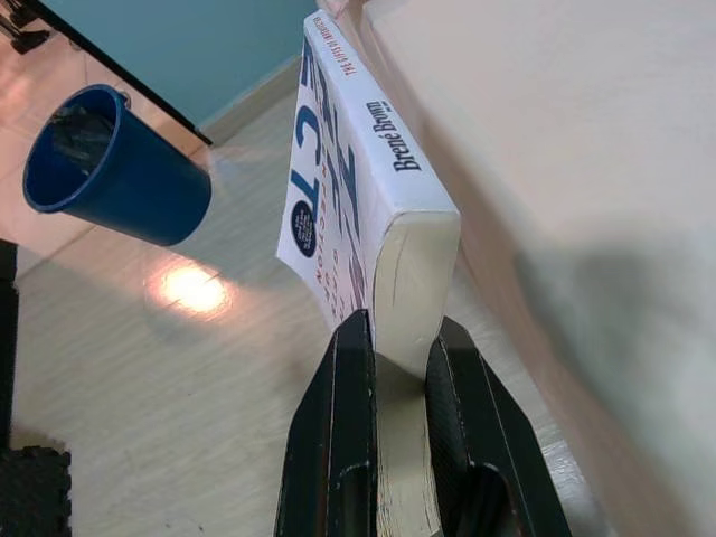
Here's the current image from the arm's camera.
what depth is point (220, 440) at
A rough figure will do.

I'd say 906 mm.

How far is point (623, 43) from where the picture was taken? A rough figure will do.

About 298 mm from the camera.

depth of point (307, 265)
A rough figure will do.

The depth is 242 mm.

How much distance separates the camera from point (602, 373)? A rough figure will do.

That's 235 mm.

